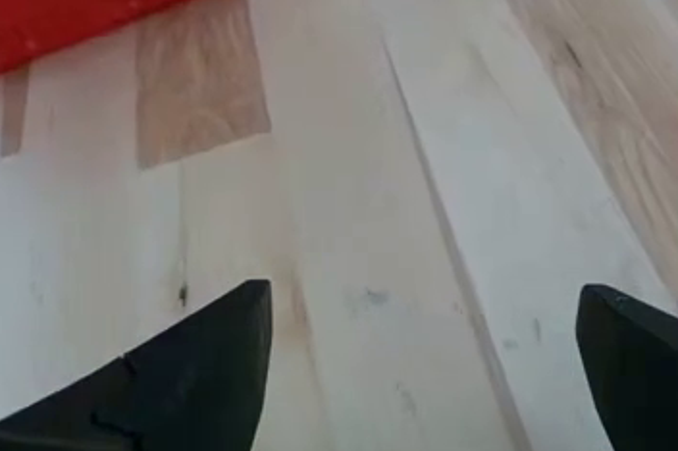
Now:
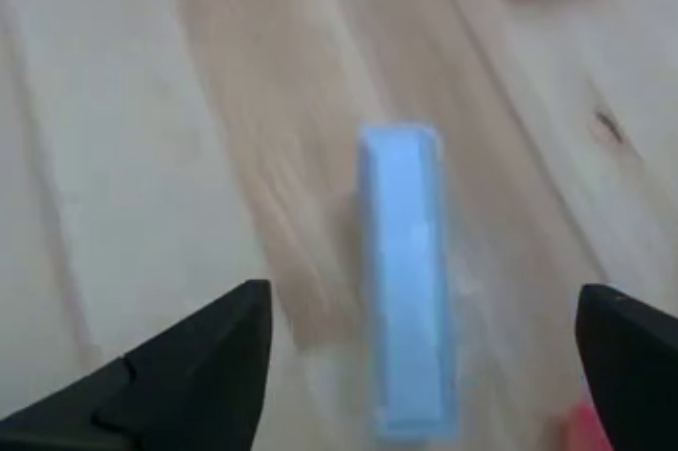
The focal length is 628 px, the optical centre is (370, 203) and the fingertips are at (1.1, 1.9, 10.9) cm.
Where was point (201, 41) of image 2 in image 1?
[617, 173]
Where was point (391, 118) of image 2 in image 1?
out of view
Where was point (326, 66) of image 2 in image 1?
out of view
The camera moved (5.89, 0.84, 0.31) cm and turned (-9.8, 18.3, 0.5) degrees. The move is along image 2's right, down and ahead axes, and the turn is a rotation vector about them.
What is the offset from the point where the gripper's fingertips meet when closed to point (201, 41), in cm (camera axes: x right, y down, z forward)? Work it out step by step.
Match in image 1: (617, 173)
Lens distortion: small
Without the rotation = (617, 173) rotated by (9.8, -18.3, -0.5) degrees = (407, 67)
Parallax in x = 407 - 201 = 206 px
Pixels from centre = 407 - 370 = 37 px
Depth = (focal length * move right - pixels from centre * move ahead) / parallax = (628 * 5.89 - 37 * 0.31) / 206 = (3698.92 - 11.47) / 206 = 3687.45 / 206 = 17.9 cm
Right of the camera = (x - centre x) * depth / focal length = (201 - 370) * 17.9 / 628 = -4.8 cm
Down from the camera = (y - centre y) * depth / focal length = (41 - 203) * 17.9 / 628 = -4.6 cm
Offset = (right, down, depth) - fingertips = (-4.8, -4.6, 17.9) - (1.1, 1.9, 10.9) = (-5.9, -6.5, 7.0) cm
Between the fingers? no
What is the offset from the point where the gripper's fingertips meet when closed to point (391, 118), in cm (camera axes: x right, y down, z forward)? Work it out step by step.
Match in image 1: out of view, so can't triangulate
Estimated depth ≈ 17.1 cm
Right of the camera = (x - centre x) * depth / focal length = (391 - 370) * 17.1 / 628 = 0.6 cm
Down from the camera = (y - centre y) * depth / focal length = (118 - 203) * 17.1 / 628 = -2.3 cm
Offset = (right, down, depth) - fingertips = (0.6, -2.3, 17.1) - (1.1, 1.9, 10.9) = (-0.5, -4.2, 6.2) cm
Between the fingers? no
